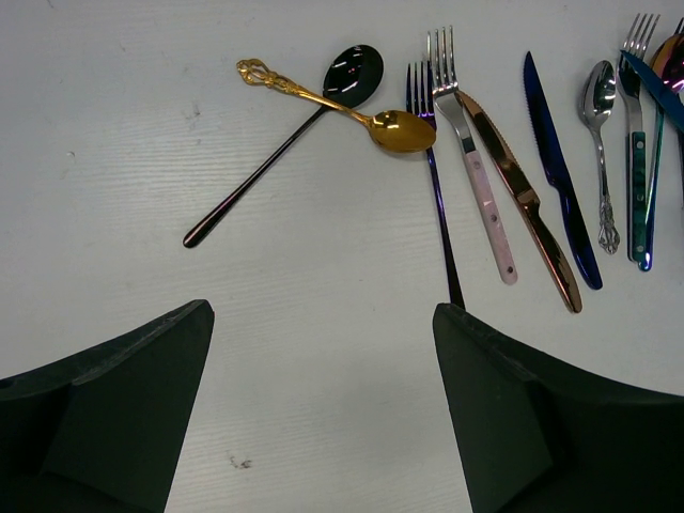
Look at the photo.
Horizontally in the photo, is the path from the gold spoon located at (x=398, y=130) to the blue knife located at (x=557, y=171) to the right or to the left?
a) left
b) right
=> b)
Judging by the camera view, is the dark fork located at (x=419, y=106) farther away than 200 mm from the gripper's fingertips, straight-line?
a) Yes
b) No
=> a)
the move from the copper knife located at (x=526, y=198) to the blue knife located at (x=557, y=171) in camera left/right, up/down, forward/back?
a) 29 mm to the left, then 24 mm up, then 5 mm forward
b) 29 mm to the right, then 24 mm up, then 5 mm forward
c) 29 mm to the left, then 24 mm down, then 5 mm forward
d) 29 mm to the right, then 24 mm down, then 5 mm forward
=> b)
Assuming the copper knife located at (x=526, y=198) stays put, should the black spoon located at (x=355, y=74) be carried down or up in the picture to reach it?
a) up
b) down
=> b)
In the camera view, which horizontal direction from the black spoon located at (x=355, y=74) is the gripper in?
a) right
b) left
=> b)
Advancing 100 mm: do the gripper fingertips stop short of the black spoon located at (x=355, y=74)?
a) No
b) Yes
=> b)
